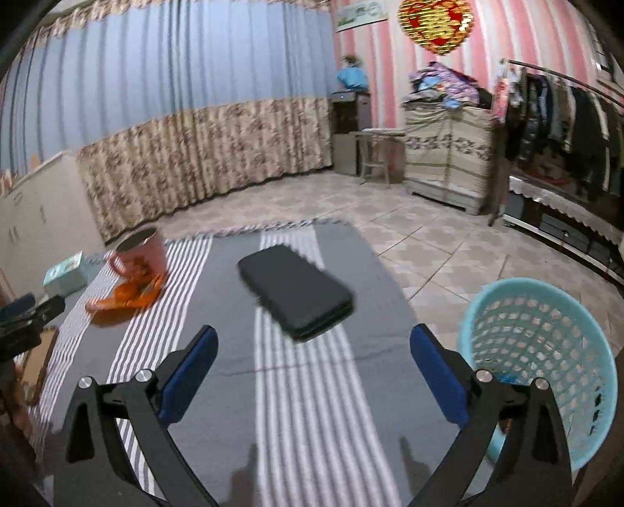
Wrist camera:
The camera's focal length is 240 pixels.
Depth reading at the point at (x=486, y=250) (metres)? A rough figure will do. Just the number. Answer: 1.2
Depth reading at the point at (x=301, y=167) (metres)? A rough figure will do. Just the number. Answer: 2.7
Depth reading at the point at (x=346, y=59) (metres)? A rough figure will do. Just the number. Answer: 2.1
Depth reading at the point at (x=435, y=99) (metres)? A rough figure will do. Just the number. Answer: 1.4
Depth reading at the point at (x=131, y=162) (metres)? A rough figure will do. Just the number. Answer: 1.6
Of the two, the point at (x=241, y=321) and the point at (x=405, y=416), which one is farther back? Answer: point at (x=241, y=321)
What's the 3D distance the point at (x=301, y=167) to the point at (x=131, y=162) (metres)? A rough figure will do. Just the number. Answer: 1.9
